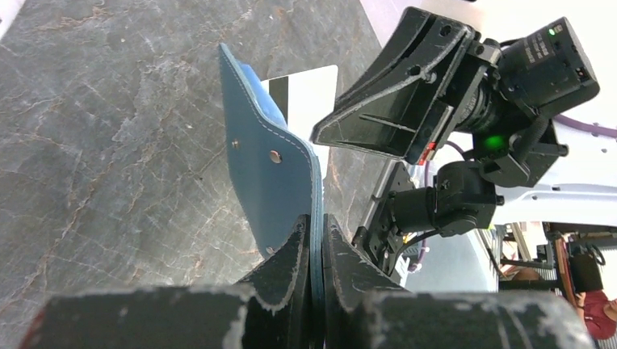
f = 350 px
### From the camera's point of view, how much farther is the spot at pixel x=587, y=207 than the spot at pixel x=175, y=326?
346 millimeters

### Estimate depth: the spot at pixel x=375, y=192.
507 millimeters

### Please verify whether the lens is less than 200 millimeters from the spot at pixel x=145, y=99. Yes or no?
No

### Can you tell how much farther the camera is from the spot at pixel x=535, y=237 than from the spot at pixel x=228, y=10?
965 millimeters

### please estimate depth for the spot at pixel x=202, y=51
312 millimeters

